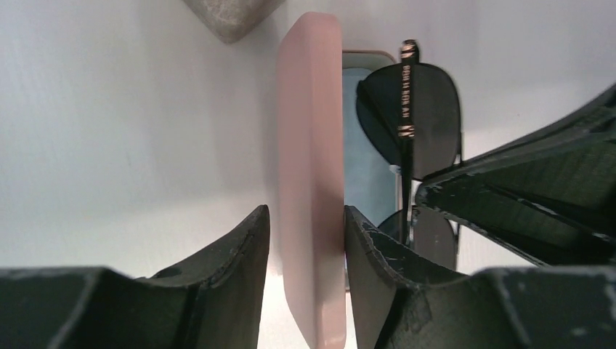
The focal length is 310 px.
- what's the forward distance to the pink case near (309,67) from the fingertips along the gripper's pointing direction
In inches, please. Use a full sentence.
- The fingertips would draw level with the pink case after a forward move of 1.5 inches.
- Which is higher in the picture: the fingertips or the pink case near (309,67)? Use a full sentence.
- The pink case near (309,67) is higher in the picture.
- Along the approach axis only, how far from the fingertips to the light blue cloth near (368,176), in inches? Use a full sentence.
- The light blue cloth lies ahead of the gripper tips, along the gripper axis, by 2.6 inches.
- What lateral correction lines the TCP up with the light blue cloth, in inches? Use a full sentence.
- The side-to-side move that centers the gripper on the light blue cloth is 1.8 inches right.
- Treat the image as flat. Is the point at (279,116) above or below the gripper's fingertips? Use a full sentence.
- In the image, the point at (279,116) is above the gripper's fingertips.
